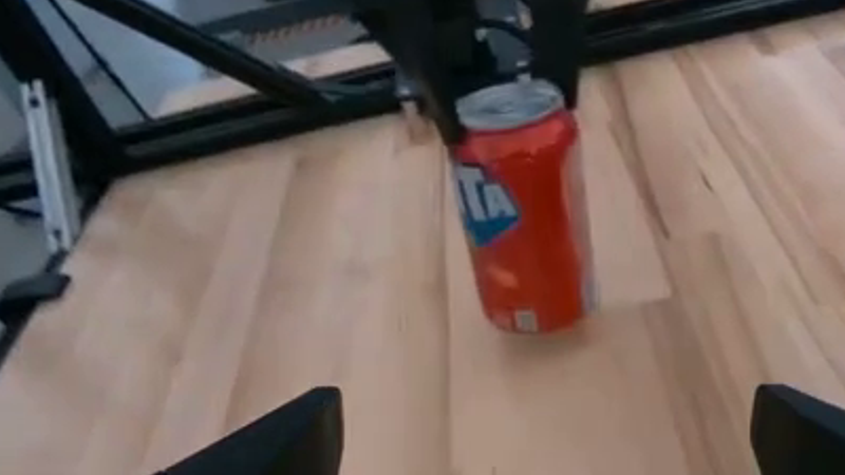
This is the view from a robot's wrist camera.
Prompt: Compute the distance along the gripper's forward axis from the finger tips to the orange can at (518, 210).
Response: 22.4 cm in the pointing direction.

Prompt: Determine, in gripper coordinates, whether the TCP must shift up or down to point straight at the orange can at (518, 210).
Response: Shift down.

